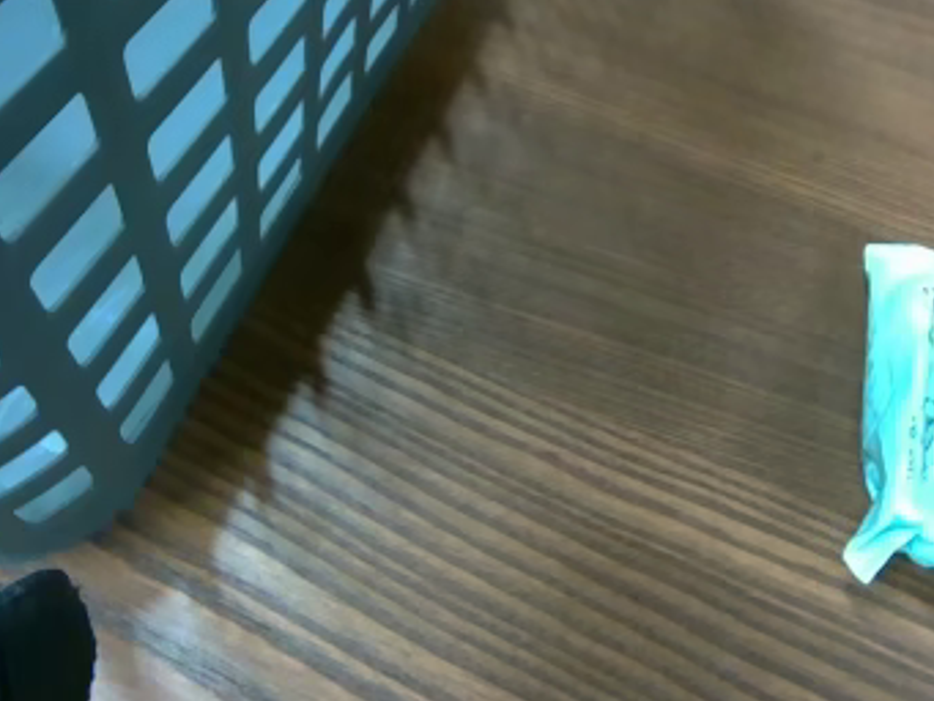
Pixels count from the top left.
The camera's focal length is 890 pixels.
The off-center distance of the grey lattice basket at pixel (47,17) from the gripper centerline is 0.07 m left.
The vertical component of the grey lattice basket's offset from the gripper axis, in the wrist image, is 0.05 m up.
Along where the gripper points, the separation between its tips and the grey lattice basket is 0.06 m.
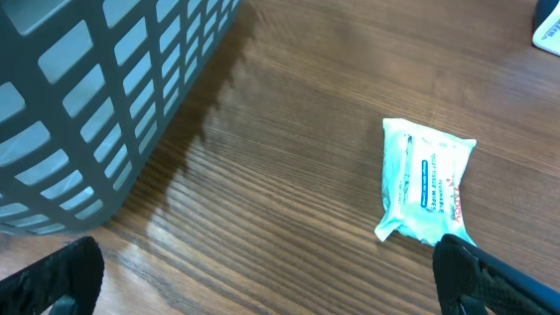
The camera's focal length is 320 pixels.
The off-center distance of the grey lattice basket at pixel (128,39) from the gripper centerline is 0.07 m left.
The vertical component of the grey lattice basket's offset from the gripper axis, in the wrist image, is 0.05 m up.
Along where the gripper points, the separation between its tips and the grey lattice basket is 0.09 m.
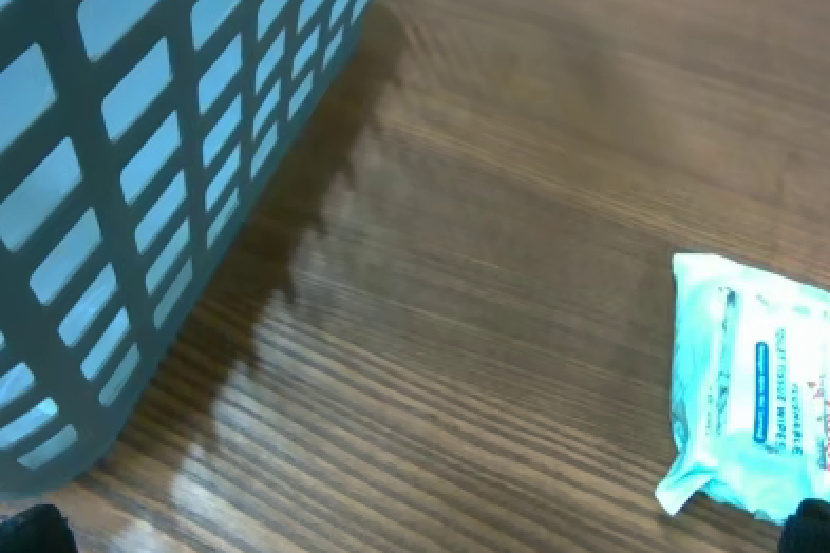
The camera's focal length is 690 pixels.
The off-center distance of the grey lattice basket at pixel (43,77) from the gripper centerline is 0.07 m left.
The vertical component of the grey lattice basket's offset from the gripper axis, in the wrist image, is 0.05 m up.
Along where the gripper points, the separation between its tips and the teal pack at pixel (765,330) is 0.17 m.
